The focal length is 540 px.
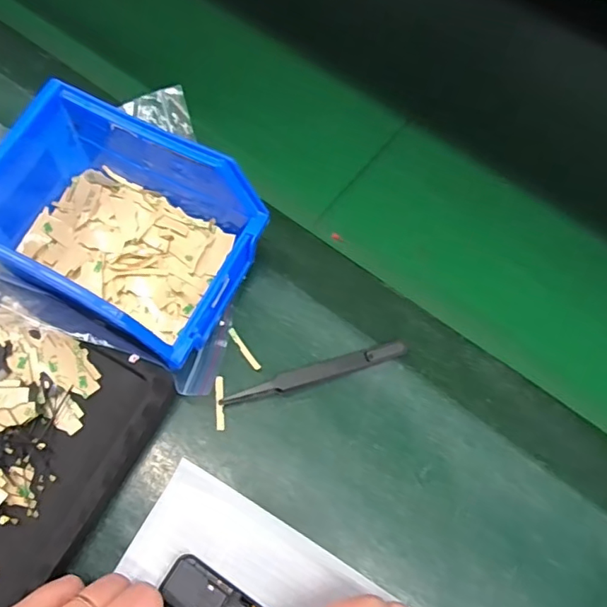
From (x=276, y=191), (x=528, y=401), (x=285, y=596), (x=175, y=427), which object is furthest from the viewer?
(x=276, y=191)

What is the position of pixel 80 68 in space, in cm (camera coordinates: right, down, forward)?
(-18.3, -19.0, 42.2)

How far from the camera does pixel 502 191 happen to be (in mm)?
422

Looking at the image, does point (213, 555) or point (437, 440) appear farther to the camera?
point (437, 440)

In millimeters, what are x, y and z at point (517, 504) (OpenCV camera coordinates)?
(114, 110, 306)

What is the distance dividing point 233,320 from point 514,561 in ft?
0.660

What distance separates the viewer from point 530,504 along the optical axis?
0.307m

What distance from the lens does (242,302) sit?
1.089 feet

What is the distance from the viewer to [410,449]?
1.019 ft

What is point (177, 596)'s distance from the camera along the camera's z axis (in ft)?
0.844

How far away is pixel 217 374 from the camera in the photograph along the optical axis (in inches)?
12.08

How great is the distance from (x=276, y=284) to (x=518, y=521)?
0.622 ft

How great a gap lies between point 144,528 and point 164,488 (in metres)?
0.023

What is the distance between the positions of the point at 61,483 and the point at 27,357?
72mm

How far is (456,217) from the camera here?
407 millimetres

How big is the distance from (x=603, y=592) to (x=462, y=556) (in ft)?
0.245

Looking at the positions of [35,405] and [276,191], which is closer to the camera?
[35,405]

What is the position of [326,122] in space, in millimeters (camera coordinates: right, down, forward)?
(16, -159, 487)

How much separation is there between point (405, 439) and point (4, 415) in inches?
8.77

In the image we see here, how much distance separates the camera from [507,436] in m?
0.321

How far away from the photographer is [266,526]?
279 mm

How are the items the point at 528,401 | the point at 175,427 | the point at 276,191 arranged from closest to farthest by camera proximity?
the point at 175,427, the point at 528,401, the point at 276,191

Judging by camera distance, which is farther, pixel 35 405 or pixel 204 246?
pixel 204 246
